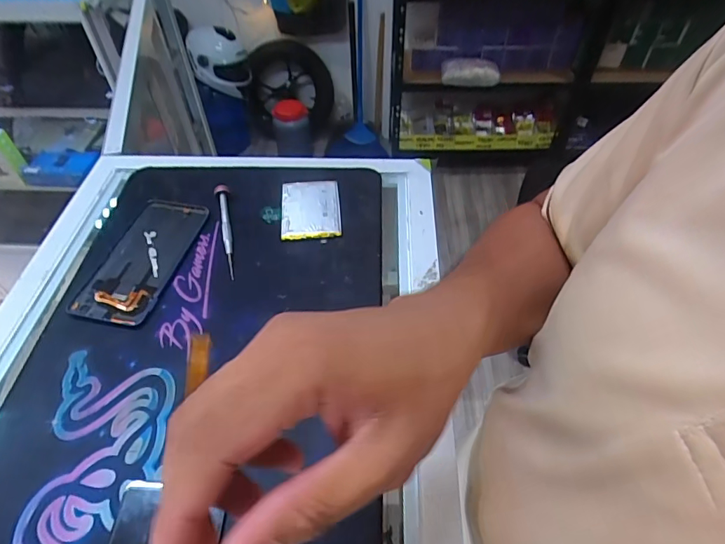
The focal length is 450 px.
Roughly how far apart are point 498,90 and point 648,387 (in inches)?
82.42

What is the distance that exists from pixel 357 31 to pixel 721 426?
1721 millimetres

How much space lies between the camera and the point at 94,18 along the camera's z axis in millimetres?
1061

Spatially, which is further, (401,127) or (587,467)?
(401,127)

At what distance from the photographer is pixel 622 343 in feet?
0.685

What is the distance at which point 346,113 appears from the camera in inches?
99.31

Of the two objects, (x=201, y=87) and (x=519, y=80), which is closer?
(x=519, y=80)

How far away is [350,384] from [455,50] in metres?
2.087

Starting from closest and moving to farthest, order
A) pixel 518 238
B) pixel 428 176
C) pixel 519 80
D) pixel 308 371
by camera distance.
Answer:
pixel 308 371, pixel 518 238, pixel 428 176, pixel 519 80

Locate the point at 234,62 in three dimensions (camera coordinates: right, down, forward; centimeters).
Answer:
(-73.9, -120.9, 259.5)

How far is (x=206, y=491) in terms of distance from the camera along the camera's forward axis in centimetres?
14.9

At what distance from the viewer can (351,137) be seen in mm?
2317

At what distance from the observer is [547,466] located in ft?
0.806

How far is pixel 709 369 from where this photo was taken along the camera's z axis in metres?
0.171

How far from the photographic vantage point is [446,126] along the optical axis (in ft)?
6.986

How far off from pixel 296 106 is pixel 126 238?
81.67 inches

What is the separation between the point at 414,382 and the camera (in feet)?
0.577

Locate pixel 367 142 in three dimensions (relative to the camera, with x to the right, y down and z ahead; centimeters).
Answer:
(2.5, -70.5, 244.9)

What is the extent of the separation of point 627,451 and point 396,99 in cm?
208.1

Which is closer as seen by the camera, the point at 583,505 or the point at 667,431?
the point at 667,431

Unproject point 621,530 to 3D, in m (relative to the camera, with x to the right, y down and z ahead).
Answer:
(0.111, 0.110, 0.192)

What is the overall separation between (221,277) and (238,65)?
2574 mm

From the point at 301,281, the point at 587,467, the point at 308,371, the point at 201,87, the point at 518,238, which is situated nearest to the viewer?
the point at 308,371
